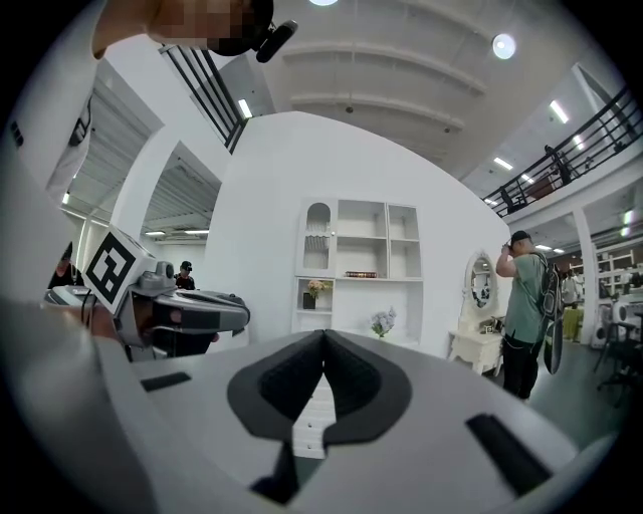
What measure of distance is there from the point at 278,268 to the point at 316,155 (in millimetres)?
1351

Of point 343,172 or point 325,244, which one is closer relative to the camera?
point 325,244

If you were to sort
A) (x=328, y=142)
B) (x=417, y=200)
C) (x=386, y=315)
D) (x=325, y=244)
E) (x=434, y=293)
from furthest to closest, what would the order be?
(x=328, y=142) → (x=417, y=200) → (x=434, y=293) → (x=325, y=244) → (x=386, y=315)

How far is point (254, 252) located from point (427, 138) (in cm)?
510.1

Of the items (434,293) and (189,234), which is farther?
(189,234)

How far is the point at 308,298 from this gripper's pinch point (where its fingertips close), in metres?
1.08

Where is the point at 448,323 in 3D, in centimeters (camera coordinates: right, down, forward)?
(124.9, 66.9, 120.0)

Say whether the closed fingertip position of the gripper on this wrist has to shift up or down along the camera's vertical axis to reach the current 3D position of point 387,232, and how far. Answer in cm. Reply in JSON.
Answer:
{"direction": "up", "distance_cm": 24.9}

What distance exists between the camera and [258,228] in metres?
1.44

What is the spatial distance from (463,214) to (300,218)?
186.2 cm

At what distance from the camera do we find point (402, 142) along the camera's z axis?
3.42 m

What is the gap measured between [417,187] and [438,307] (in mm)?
1298

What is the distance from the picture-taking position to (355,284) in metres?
1.31

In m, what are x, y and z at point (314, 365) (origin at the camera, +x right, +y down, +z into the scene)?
(-0.006, 0.076, 0.093)

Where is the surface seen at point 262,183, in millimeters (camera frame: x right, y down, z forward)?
(-689, -833, 1541)

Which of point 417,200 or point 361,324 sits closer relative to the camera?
point 361,324

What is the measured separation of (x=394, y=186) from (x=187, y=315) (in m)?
1.81

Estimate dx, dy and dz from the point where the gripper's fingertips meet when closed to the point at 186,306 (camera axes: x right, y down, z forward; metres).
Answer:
(-0.131, -0.003, 0.011)

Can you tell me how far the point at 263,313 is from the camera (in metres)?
1.29

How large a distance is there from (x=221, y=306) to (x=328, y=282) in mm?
962

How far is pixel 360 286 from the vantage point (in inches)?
51.32

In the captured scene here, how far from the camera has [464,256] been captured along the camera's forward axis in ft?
4.28

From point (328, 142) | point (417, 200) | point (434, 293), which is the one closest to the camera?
point (434, 293)

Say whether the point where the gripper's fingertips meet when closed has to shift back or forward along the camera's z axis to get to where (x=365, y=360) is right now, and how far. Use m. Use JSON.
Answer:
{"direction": "back", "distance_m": 0.041}

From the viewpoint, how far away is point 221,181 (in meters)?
1.61

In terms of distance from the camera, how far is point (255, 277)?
1357 mm

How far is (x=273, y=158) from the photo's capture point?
1602mm
